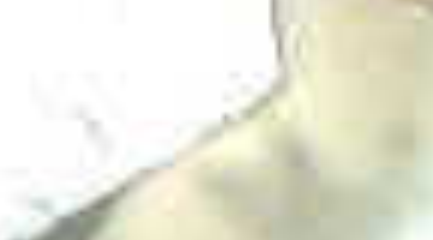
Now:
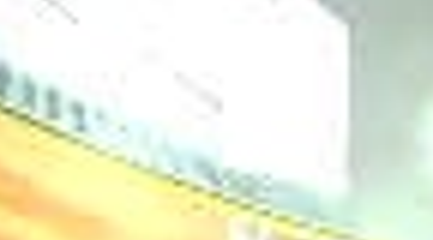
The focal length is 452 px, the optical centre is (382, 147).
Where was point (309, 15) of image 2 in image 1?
out of view
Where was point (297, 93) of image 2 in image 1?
out of view
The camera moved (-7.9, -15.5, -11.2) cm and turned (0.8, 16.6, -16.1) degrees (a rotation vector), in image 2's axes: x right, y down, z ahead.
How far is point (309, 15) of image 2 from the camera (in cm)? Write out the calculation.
In image 1: out of view, so can't triangulate
Depth by eye: about 30.9 cm
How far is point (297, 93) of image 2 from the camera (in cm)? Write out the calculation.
In image 1: out of view, so can't triangulate
Depth by eye: about 30.6 cm
